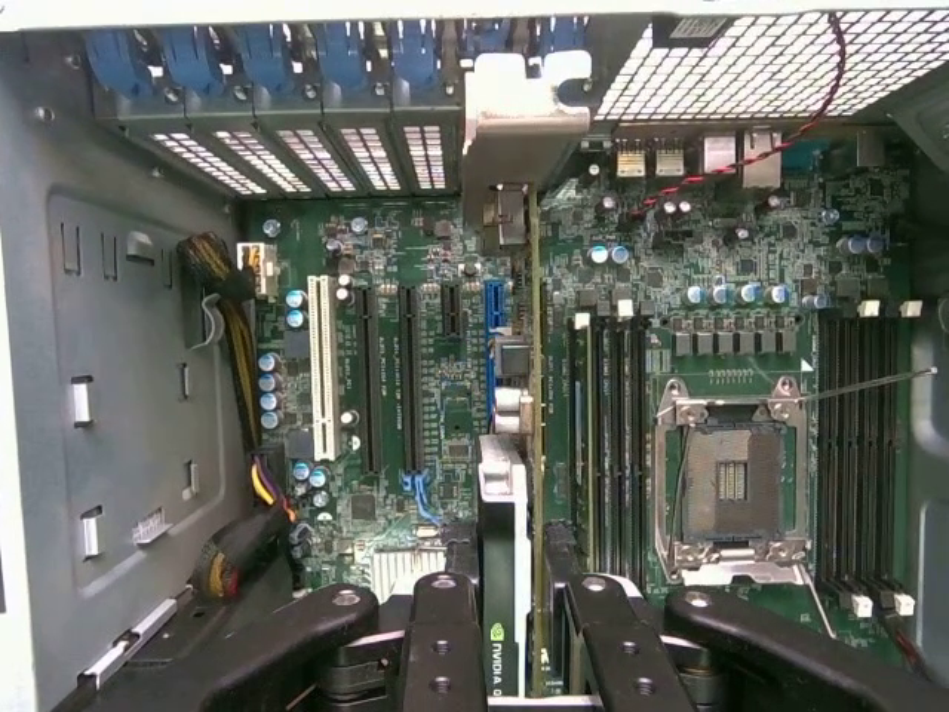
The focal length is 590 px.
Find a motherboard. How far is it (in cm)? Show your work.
Pixel: (700, 310)
Edges: (262, 387), (905, 406)
Apparent size = sqrt((905 - 262)^2 + (406 - 387)^2) = 643 px
Physical size: about 31.7 cm
Distance from the camera = focal length * physical size / apparent size = 590 * 31.7 / 643 = 29.1 cm
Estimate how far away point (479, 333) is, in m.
0.282
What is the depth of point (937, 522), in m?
0.277
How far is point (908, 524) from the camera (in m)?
0.289
